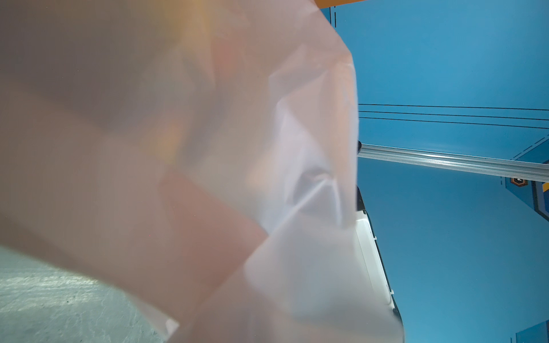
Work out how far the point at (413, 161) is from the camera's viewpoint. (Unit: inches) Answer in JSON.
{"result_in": 31.6}
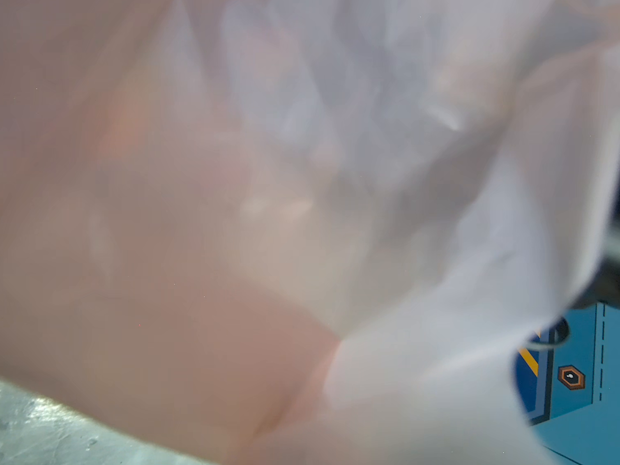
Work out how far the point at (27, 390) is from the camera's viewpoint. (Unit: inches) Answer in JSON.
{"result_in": 7.3}
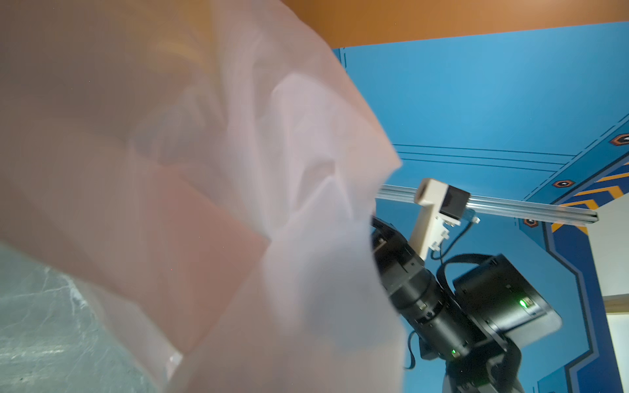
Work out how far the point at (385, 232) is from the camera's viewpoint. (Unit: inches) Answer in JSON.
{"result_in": 10.4}
